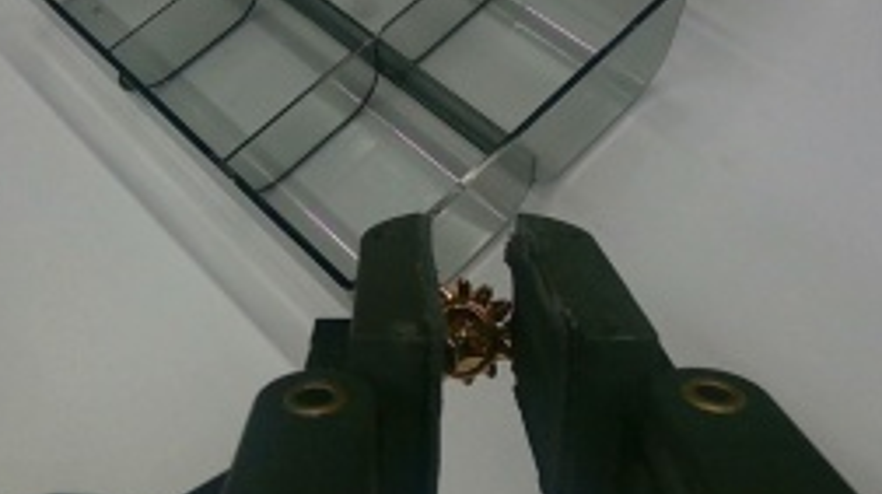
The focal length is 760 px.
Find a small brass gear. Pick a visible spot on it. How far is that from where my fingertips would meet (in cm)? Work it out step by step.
Where the fingertips would meet: at (465, 278), depth ≈ 11.2 cm
Small brass gear: at (474, 313), depth ≈ 10.4 cm
Forward = object depth − fingertip depth = 10.4 − 11.2 = -0.8 cm
Right of the fingertips ≈ 0.1 cm
Down from the fingertips ≈ 0.4 cm
Total distance = √(forward² + right² + down²) = √((-0.8)² + 0.1² + 0.4²) = 0.9 cm
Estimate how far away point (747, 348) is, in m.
0.19
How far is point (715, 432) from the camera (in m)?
0.07
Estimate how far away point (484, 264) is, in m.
0.21
